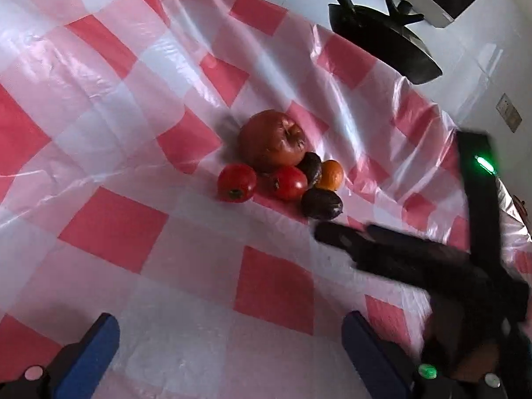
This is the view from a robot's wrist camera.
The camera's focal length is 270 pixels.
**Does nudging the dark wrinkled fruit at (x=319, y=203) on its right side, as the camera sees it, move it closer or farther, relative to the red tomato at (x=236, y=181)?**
closer

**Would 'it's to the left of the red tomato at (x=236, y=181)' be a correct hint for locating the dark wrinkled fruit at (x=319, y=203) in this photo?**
no

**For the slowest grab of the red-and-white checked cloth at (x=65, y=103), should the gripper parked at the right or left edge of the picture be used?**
right

